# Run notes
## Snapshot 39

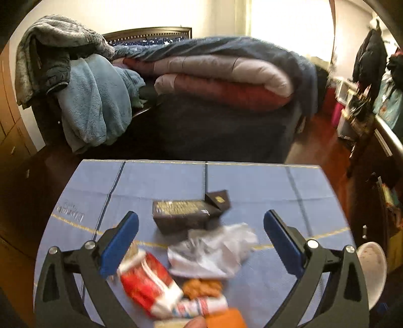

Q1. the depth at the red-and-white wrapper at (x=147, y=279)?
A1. 12.2 centimeters

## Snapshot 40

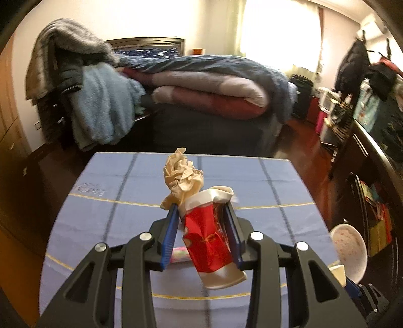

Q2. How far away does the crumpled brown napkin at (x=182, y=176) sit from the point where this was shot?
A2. 12.6 centimeters

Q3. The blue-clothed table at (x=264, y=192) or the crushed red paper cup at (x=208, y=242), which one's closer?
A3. the crushed red paper cup

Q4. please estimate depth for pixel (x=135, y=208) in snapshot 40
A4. 26.1 centimeters

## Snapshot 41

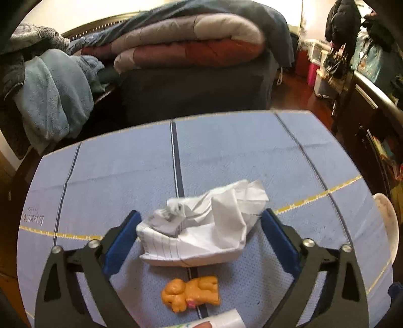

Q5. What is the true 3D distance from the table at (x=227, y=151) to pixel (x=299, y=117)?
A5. 16.9 centimeters

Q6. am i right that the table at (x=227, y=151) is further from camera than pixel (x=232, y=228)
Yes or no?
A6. yes

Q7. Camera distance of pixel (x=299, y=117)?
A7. 22.6 centimeters

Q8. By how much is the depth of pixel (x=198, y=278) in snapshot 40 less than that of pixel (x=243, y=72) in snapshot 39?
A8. 19.1 centimeters

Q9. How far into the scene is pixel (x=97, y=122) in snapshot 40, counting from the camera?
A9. 46.7 centimeters

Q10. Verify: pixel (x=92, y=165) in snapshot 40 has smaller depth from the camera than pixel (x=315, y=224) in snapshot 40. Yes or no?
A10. no

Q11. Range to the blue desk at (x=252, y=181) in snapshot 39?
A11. 26.0 centimeters

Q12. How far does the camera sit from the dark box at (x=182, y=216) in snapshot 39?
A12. 16.1 centimeters

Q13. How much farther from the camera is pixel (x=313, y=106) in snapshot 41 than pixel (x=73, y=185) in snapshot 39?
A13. 102.2 centimeters

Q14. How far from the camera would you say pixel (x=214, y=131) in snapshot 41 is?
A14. 20.0 centimeters

